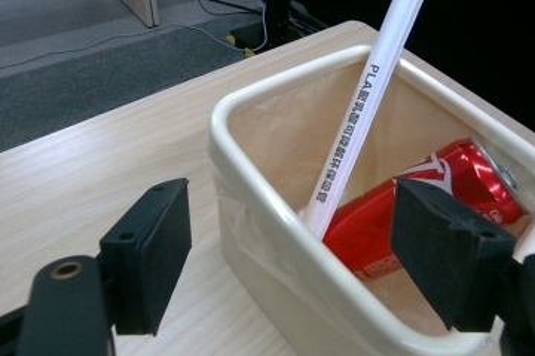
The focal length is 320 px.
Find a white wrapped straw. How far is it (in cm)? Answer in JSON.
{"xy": [360, 120], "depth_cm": 21.6}
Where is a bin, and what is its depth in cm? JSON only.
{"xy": [280, 245], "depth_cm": 14.3}
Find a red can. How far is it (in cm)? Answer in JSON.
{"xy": [370, 223], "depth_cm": 21.2}
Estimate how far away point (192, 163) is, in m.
0.332
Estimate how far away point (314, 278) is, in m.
0.134
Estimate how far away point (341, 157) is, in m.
0.220
